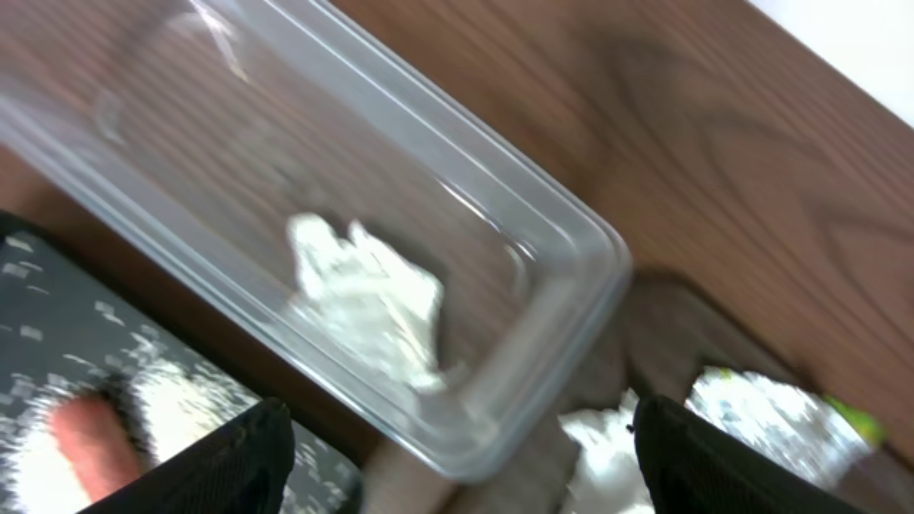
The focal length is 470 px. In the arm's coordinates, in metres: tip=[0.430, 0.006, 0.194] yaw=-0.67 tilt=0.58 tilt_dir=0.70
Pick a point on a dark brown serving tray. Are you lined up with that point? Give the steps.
Dark brown serving tray: at (671, 334)
Spot straight below the gripper: (416, 346)
Error right in the picture ≈ 0.172 m
Error up in the picture ≈ 0.007 m
Picture right, in the arm's axes = (cos(yaw), sin(yaw)) = (cos(-0.67), sin(-0.67)) = (0.784, -0.621)
Picture up, in the arm's axes = (-sin(yaw), cos(yaw)) = (0.621, 0.784)
Move = error right · picture right + error up · picture up = 0.172 · (0.784, -0.621) + 0.007 · (0.621, 0.784) = (0.139, -0.101) m
New position = tip + move = (0.430, 0.006) + (0.139, -0.101) = (0.569, -0.095) m
Distance to move = √(0.139² + (-0.101)²) = 0.172 m
Lined up (within 0.02 m)? 0.172 ≥ 0.02, so no
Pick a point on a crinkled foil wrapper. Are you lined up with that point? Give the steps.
Crinkled foil wrapper: at (779, 419)
Spot straight below the gripper: (416, 346)
Error right in the picture ≈ 0.230 m
Error up in the picture ≈ -0.045 m
Picture right, in the arm's axes = (cos(yaw), sin(yaw)) = (cos(-0.67), sin(-0.67)) = (0.784, -0.621)
Picture up, in the arm's axes = (-sin(yaw), cos(yaw)) = (0.621, 0.784)
Move = error right · picture right + error up · picture up = 0.230 · (0.784, -0.621) + (-0.045) · (0.621, 0.784) = (0.152, -0.178) m
New position = tip + move = (0.430, 0.006) + (0.152, -0.178) = (0.582, -0.172) m
Distance to move = √(0.152² + (-0.178)²) = 0.234 m
Lined up (within 0.02 m)? 0.234 ≥ 0.02, so no
